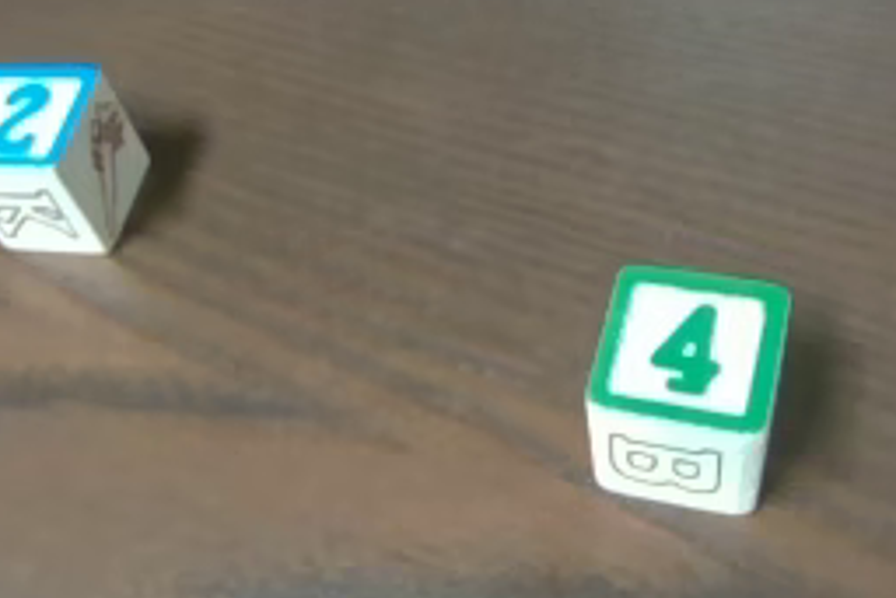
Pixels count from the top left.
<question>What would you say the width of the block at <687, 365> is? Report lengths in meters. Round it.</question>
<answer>About 0.03 meters across.</answer>
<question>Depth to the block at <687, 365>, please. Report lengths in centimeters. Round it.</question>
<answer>19 centimeters.</answer>
